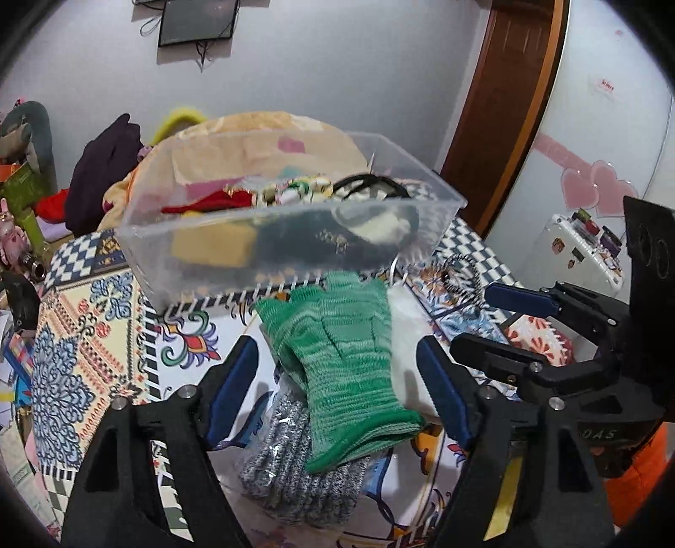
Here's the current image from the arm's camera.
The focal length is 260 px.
Seen from the camera, which is farther off, the grey speckled glove at x=295, y=476 or the spot at x=314, y=261? Answer in a sentence.

The spot at x=314, y=261 is further away.

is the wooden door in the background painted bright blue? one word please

no

Tell me how far into the scene the spot at x=147, y=124 sits, measured from the camera. In mm, please. Tell me briefly.

Roughly 979 mm from the viewpoint.

From this vantage point, how far off is the green knit glove at x=338, y=354, in mm? Answer in a sentence.

The green knit glove at x=338, y=354 sits about 121 mm away.

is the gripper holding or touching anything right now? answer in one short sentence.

it doesn't seem to be gripping anything, its jaws are open around the knitted items.

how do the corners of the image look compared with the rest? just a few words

dark and vignetted

